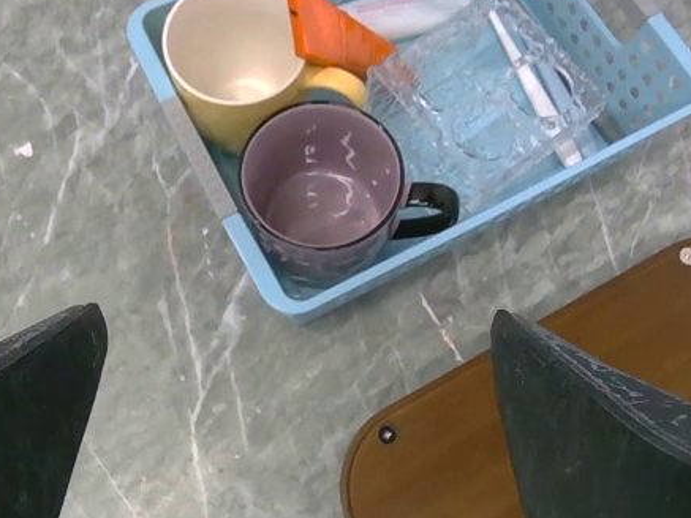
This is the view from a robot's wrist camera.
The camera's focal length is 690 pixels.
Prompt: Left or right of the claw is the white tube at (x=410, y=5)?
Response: right

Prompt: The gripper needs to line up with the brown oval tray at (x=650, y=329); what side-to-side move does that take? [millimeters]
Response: 204 mm right

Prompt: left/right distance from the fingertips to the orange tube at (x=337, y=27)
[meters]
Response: 0.012 m right

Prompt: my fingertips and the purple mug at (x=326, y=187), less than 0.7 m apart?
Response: yes

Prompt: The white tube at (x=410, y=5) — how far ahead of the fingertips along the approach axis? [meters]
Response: 0.359 m

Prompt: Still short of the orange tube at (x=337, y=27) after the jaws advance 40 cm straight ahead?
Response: no

